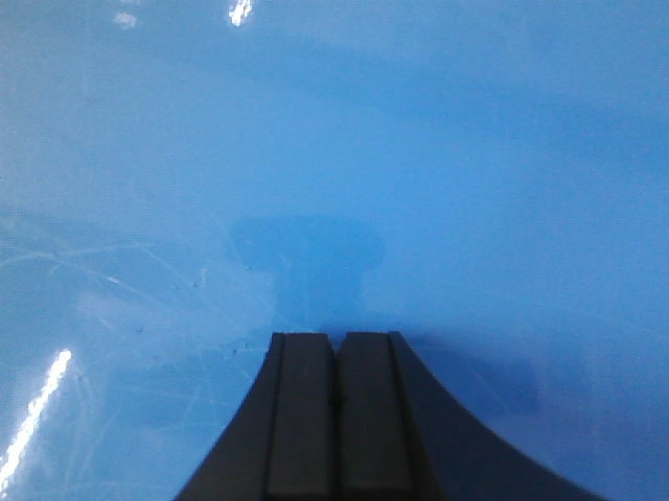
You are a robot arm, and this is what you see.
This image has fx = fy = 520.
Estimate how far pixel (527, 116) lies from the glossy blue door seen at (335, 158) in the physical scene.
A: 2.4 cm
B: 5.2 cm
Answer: B
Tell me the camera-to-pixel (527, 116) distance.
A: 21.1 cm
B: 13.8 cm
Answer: B
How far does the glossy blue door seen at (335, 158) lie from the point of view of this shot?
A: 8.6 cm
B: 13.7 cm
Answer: B
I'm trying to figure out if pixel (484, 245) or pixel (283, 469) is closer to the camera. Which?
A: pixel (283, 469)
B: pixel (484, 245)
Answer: A
